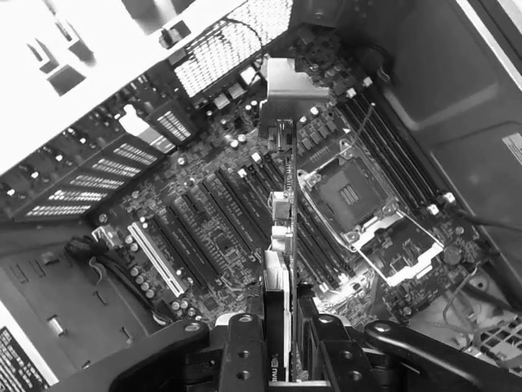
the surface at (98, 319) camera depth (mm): 254
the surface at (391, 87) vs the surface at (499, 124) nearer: surface at (499, 124)
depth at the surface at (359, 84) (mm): 318
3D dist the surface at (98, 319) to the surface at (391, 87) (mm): 344
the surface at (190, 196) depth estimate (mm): 332
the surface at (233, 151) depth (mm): 334
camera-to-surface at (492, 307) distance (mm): 351
